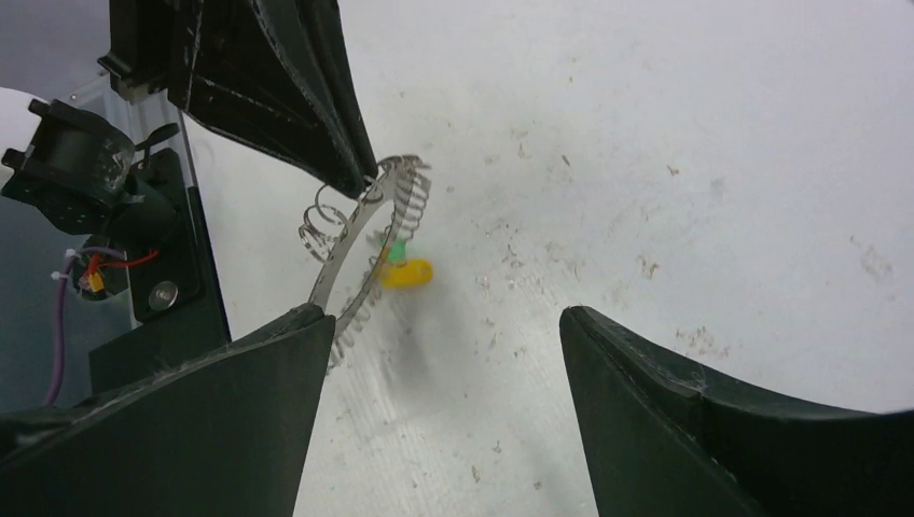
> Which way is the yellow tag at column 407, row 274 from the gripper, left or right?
My answer: left.
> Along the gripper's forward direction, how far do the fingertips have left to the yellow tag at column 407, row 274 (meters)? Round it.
Roughly 0.17 m ahead of the tips.
